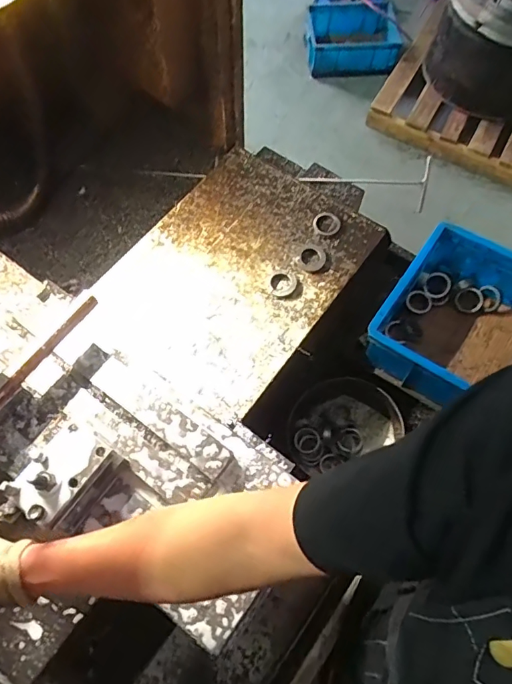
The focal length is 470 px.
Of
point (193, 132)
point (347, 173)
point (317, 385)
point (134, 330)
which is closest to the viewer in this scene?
point (134, 330)

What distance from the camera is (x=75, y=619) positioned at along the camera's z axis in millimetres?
579

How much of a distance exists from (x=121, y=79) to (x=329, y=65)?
109.2cm

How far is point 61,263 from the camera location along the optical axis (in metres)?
1.014

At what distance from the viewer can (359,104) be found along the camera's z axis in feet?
5.989

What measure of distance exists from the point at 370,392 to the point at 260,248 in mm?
313

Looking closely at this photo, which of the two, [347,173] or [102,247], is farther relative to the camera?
[347,173]

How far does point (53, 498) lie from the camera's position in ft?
1.548

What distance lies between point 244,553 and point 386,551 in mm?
138

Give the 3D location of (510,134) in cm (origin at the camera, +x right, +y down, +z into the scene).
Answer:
(92.1, -74.9, 171.5)

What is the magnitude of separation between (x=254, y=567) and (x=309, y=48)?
222.8 centimetres

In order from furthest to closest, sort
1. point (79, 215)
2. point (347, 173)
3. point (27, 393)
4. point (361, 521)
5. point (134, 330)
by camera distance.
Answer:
point (347, 173) → point (79, 215) → point (134, 330) → point (27, 393) → point (361, 521)

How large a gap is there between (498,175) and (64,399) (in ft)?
5.482

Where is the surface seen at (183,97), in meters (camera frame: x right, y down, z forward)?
(-0.133, -0.448, 0.867)

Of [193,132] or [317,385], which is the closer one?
[317,385]

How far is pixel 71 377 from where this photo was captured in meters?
0.600

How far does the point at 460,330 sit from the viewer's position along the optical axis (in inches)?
31.90

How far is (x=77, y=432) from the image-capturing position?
0.505 meters

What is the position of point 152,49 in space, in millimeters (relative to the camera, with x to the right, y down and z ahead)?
(-171, -479, 777)

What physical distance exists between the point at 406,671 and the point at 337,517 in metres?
0.179

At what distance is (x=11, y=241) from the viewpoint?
3.111 ft

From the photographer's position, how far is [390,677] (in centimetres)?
50.3

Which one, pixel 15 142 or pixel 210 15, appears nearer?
pixel 210 15
